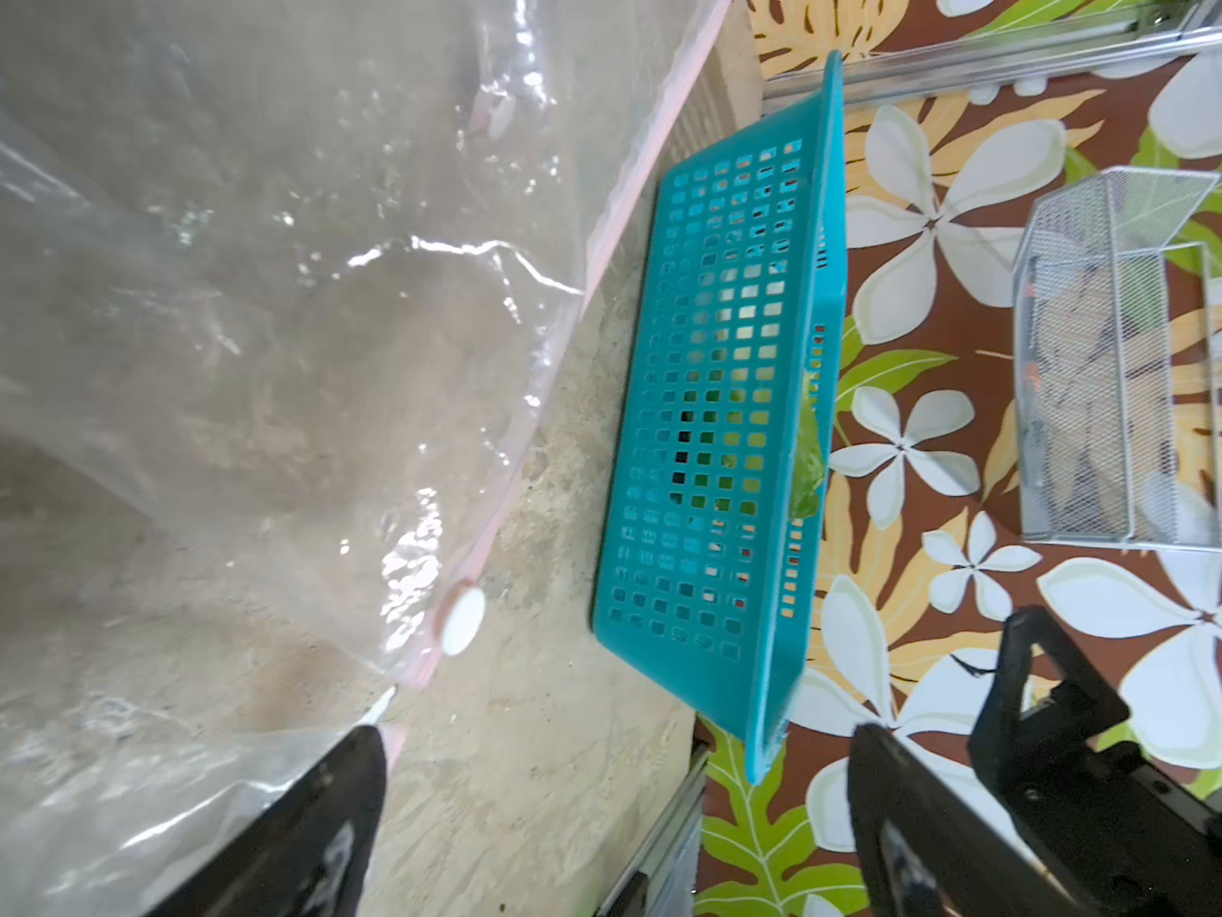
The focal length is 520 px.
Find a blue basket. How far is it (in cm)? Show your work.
Position in the image: (702, 607)
Edge pixels: (689, 703), (777, 113)
Apparent size = √((777 − 689)² + (703 − 113)²) = 597 px
Actual size ≈ 29.3 cm
Depth = focal length × actual size / apparent size = 520 × 29.3 / 597 = 25.5 cm
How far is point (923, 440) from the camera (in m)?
0.55
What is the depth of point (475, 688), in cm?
21.4
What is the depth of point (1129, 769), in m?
0.22
